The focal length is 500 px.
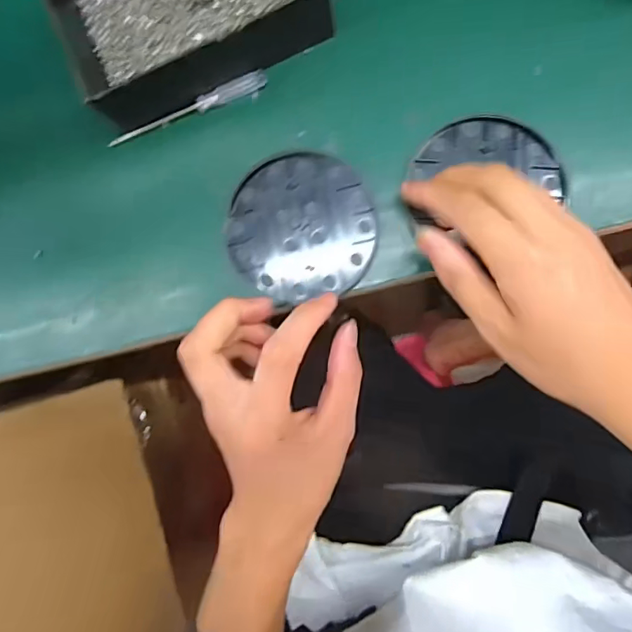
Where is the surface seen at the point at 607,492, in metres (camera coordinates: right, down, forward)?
(0.244, 0.140, 0.440)

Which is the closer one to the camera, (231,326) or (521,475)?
(231,326)

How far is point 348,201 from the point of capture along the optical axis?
0.316 metres

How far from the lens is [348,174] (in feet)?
1.034

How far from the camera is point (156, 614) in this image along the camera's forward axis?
427 millimetres

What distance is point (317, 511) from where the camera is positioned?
311 mm

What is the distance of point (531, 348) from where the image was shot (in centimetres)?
24.9

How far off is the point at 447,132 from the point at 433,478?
12.28 inches

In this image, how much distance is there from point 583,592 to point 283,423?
0.822ft

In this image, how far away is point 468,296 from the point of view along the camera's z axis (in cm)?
25.5

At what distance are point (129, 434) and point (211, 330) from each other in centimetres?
22.5

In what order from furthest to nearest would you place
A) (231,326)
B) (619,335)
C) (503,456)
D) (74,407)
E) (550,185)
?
(503,456), (74,407), (550,185), (231,326), (619,335)

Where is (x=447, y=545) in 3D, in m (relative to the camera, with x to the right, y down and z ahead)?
(0.103, 0.170, 0.415)

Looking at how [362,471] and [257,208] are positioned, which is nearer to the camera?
[257,208]

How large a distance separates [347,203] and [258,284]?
78mm

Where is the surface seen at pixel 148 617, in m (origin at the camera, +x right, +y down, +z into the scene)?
(-0.127, 0.223, 0.423)

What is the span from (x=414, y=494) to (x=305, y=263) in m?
0.260

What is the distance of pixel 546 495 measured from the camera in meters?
0.447

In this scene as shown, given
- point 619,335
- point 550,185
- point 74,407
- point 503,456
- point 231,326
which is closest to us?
point 619,335

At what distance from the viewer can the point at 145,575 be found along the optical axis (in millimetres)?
428

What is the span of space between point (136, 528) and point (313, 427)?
0.232 metres

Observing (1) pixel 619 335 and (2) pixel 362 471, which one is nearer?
(1) pixel 619 335

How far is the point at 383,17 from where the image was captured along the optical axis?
311 millimetres
